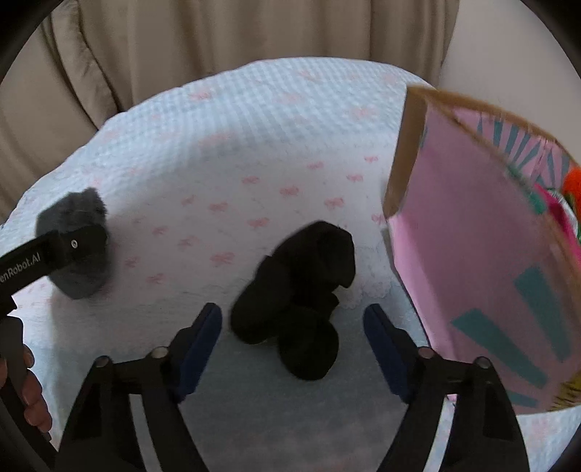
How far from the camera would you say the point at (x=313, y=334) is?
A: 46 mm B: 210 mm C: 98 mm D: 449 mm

C: 98 mm

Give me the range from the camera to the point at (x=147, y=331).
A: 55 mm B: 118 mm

B: 118 mm

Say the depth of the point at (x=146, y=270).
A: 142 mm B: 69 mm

A: 142 mm

